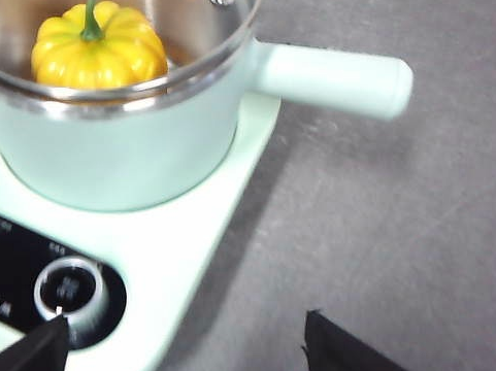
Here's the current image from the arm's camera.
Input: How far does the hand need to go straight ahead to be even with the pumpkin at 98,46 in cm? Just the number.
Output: 17.5
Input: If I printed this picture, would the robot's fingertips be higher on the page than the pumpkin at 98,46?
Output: no
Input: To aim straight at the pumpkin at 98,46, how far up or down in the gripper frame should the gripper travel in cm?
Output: up: 6.7
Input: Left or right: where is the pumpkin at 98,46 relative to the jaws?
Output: left
